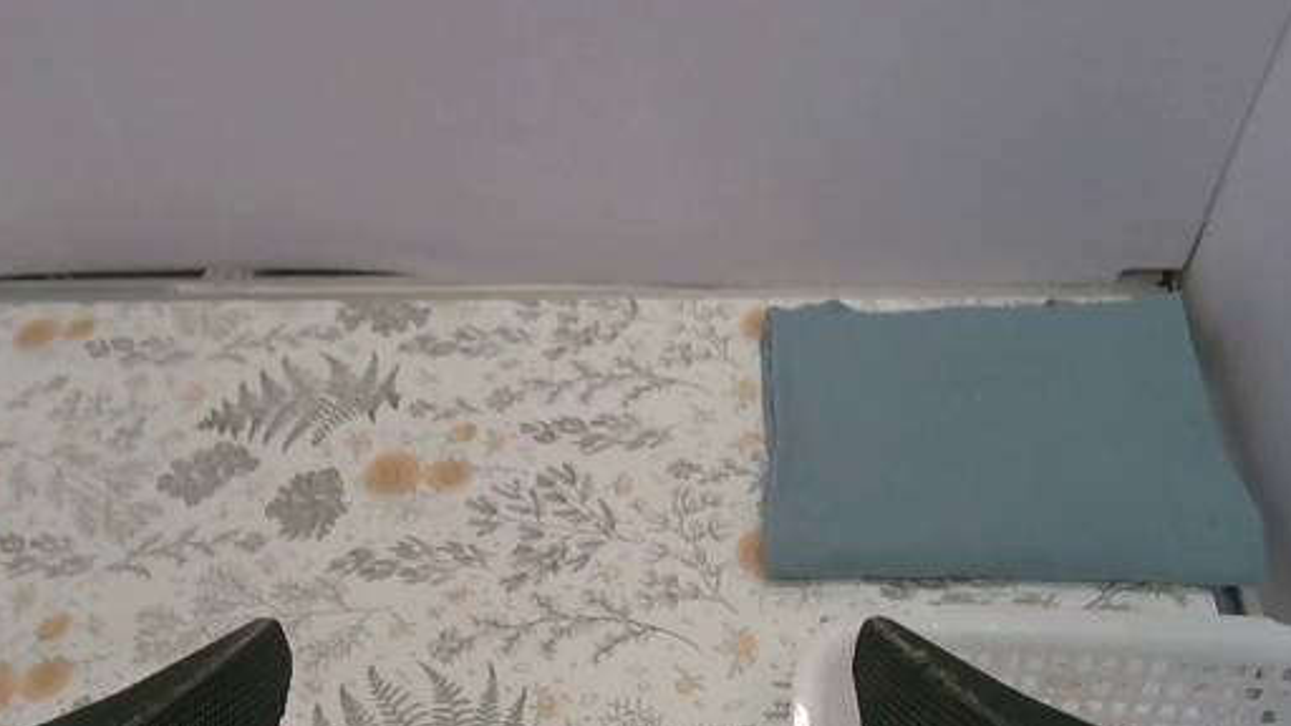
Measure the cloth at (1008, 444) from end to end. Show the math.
Physical span ≈ 26.0 cm
Opposite edges: (771, 447), (1220, 442)
Apparent span = √((1220 - 771)² + (447 - 442)²) = 449 px
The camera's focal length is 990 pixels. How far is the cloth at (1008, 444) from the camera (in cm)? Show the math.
Distance from the camera = focal length · physical span / apparent span = 990 · 26.0 / 449 = 57.3 cm
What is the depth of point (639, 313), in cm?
74.8
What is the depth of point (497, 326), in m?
0.759
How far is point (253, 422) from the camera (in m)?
0.731
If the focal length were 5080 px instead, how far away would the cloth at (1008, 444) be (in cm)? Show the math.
Distance from the camera = focal length · physical span / apparent span = 5080 · 26.0 / 449 = 294.2 cm
